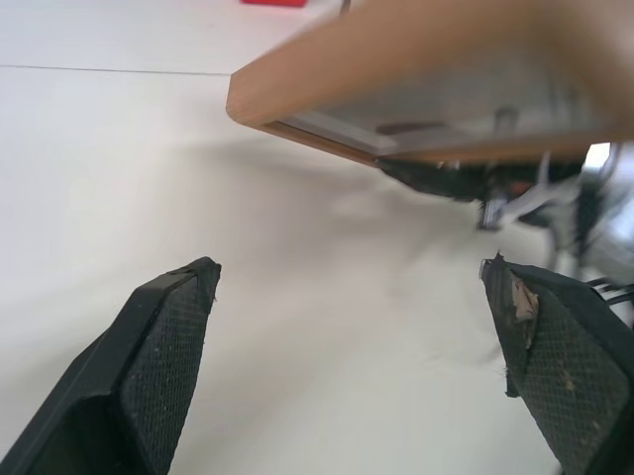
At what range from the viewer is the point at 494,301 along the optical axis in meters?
0.101

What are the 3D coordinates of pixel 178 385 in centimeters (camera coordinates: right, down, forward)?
(-2.7, 2.9, 7.7)

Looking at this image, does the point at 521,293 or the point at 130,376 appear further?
the point at 521,293

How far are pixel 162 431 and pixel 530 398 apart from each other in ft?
0.242

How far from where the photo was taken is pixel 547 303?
0.074 m

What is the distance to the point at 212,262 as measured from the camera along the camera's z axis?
108mm

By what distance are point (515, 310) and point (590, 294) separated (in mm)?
15

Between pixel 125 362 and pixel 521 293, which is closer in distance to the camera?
pixel 125 362

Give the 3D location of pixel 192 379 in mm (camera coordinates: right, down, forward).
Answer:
(-28, 31, 87)

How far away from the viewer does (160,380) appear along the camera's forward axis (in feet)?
0.224

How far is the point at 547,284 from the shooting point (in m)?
0.076

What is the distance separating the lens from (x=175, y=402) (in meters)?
0.075

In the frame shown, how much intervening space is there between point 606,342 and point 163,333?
0.074m

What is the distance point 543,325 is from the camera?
74 mm

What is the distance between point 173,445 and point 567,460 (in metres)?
0.073

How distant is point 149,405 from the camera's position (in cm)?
6.4

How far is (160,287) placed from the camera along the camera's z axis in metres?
0.078

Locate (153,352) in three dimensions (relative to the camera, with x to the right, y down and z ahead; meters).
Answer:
(-0.028, 0.019, 0.066)

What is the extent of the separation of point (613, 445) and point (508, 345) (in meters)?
0.030
